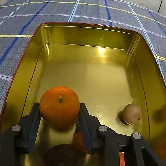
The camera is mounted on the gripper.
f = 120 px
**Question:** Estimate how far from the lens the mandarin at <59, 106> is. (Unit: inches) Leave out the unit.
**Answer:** 3.9

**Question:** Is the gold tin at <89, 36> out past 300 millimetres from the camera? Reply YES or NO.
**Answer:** NO

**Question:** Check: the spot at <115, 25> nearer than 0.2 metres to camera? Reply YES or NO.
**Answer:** NO

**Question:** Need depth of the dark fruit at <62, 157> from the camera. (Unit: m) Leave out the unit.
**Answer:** 0.093

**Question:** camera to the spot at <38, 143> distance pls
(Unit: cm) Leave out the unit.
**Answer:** 11.9

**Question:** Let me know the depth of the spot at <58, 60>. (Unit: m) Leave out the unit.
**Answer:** 0.186

